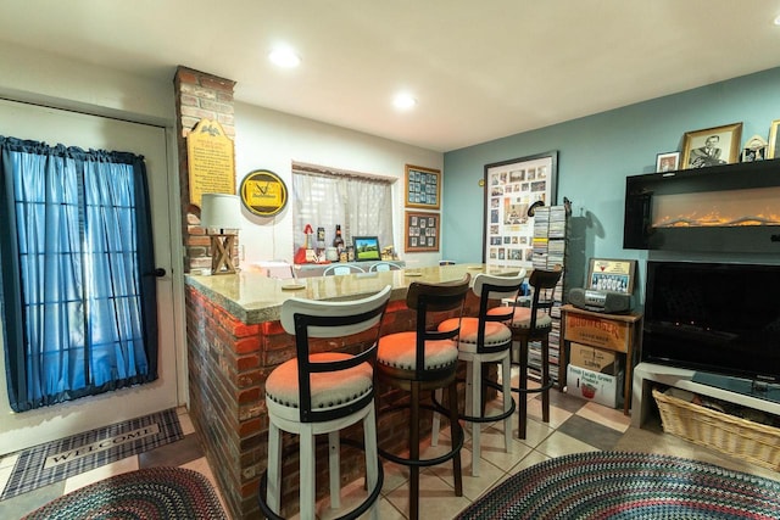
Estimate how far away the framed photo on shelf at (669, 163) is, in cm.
253.1
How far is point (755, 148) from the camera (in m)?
2.141
